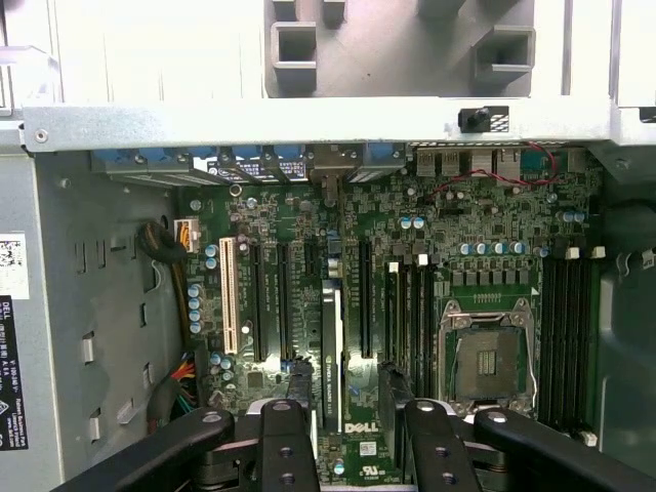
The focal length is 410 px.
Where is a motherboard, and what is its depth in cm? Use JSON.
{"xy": [441, 274], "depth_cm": 31.2}
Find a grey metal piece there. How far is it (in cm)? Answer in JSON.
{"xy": [292, 38], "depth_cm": 27.5}
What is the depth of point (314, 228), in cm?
30.6
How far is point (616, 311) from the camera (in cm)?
30.5
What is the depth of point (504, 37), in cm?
27.6
